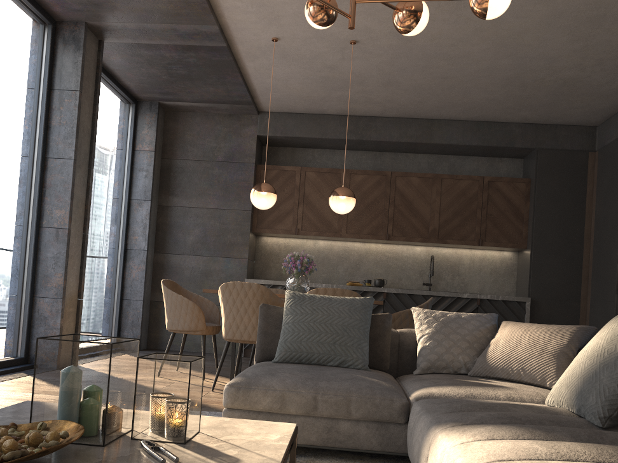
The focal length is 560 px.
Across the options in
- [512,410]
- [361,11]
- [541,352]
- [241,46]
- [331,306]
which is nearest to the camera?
[512,410]

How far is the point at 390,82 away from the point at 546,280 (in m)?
2.97

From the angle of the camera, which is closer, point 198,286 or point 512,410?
point 512,410

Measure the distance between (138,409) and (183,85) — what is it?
5.40 meters

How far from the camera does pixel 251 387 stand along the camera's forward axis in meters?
2.49

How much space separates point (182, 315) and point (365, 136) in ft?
11.5

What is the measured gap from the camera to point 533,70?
5.51 m

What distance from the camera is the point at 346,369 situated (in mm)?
2850

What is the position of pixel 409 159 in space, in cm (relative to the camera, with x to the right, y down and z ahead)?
(131, -93, 747)

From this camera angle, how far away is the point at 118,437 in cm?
145

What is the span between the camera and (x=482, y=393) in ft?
8.17

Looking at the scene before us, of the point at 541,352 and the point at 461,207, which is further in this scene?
the point at 461,207

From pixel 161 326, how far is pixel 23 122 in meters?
3.10

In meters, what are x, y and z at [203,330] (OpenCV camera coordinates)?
(-0.89, 0.84, 4.69)

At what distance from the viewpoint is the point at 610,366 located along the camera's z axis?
1880mm

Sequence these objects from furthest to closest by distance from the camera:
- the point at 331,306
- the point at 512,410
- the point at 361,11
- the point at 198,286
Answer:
1. the point at 198,286
2. the point at 361,11
3. the point at 331,306
4. the point at 512,410

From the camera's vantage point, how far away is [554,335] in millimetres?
2850

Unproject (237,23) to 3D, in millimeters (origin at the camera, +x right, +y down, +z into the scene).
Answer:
(-613, -1768, 4993)

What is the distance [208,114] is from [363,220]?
7.74ft

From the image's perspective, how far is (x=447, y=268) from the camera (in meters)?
7.25

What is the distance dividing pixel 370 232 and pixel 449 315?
382 centimetres

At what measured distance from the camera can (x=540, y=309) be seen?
21.7 ft
